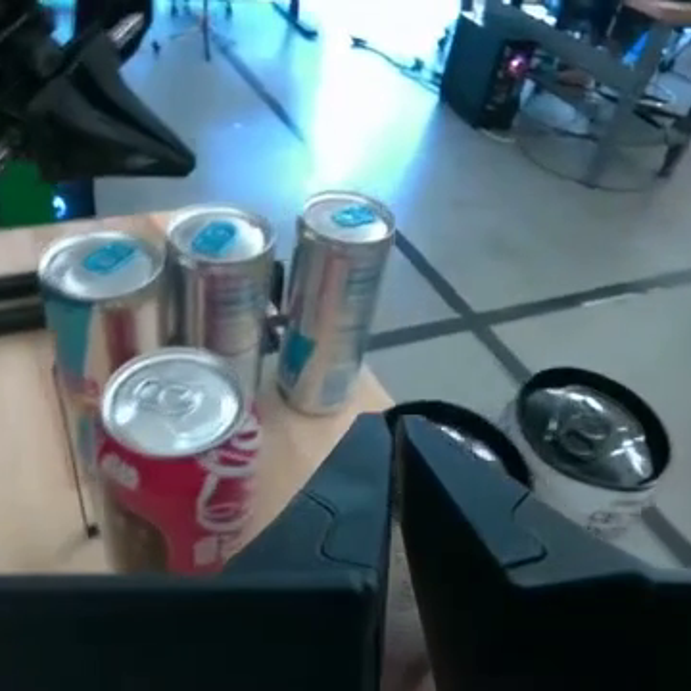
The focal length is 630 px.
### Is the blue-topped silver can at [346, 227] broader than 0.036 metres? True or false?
True

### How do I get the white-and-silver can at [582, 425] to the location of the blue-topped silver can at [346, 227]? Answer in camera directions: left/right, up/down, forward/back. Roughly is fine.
0.08 metres to the left, 0.09 metres up, 0.12 metres forward

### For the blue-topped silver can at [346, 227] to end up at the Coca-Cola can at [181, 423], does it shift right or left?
Left

